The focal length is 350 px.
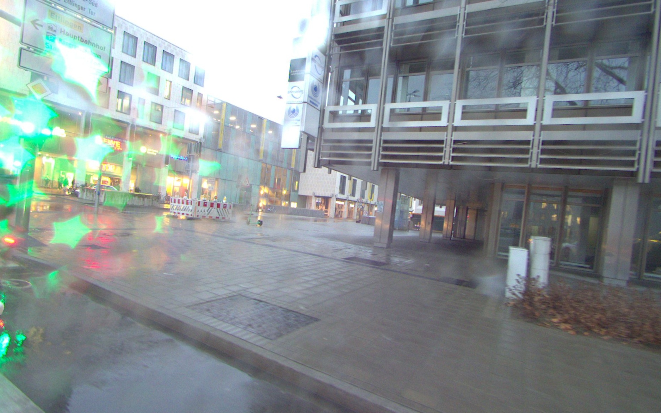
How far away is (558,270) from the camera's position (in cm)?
1222

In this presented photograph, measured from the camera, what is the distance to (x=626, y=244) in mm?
10311

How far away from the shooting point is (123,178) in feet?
146

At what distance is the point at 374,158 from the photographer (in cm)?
1262

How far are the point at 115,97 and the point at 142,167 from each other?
44319 mm

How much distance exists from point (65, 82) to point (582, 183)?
54.0 ft

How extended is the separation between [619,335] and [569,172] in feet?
22.5

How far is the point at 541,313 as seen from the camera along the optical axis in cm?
558

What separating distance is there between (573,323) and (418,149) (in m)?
8.44

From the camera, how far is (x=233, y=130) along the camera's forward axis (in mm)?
62707

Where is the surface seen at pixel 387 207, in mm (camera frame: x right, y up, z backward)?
(2255, -56, -13881)

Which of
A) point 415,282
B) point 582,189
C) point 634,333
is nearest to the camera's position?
point 634,333

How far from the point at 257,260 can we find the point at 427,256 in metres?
6.91

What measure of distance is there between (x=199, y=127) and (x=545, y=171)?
50816 millimetres

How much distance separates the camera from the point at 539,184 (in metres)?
13.7

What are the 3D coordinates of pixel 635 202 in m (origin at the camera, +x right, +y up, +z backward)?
(9.00, 0.11, -10.26)

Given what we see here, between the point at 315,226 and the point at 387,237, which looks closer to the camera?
the point at 387,237

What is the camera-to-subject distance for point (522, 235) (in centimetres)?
1402

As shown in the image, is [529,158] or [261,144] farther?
[261,144]

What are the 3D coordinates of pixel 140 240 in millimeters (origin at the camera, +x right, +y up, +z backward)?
(-5284, -914, -9632)

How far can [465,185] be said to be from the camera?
16683 millimetres

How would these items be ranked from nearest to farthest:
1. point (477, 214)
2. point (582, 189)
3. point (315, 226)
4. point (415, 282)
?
point (415, 282), point (582, 189), point (315, 226), point (477, 214)

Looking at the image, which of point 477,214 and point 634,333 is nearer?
point 634,333
